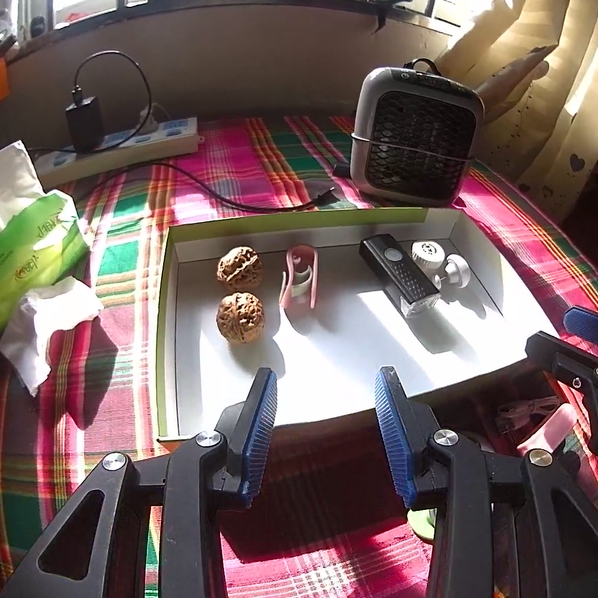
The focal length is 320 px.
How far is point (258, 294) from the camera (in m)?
0.214
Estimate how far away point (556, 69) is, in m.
0.442
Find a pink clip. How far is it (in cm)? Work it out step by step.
Pixel: (303, 257)
Opposite edges: (283, 275), (316, 279)
Apparent size = √((316 − 283)² + (279 − 275)²) = 33 px
Actual size ≈ 2.2 cm
Distance = focal length × actual size ÷ apparent size = 320 × 2.2 ÷ 33 = 21.3 cm
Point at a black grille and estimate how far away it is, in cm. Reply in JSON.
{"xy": [437, 127], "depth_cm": 24.7}
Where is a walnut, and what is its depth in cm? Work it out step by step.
Pixel: (242, 309)
Opposite edges: (240, 292), (240, 342)
Apparent size = 342 − 292 = 50 px
Actual size ≈ 2.9 cm
Distance = focal length × actual size ÷ apparent size = 320 × 2.9 ÷ 50 = 18.6 cm
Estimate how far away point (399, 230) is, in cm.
25.9
